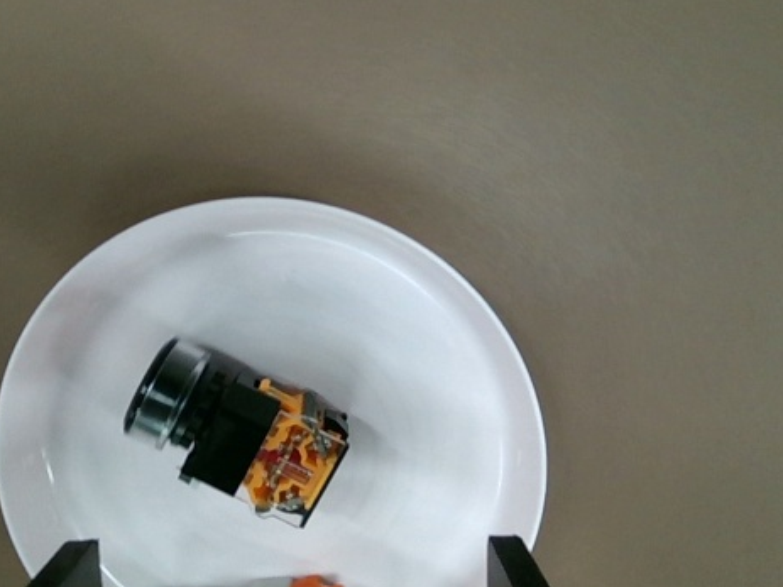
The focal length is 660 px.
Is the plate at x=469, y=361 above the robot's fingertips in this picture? yes
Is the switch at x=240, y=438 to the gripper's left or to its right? left
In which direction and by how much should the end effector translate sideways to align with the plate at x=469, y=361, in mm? right: 56 mm
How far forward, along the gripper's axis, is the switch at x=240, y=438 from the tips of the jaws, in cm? about 3.8 cm
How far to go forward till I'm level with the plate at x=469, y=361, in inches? about 2.4 in
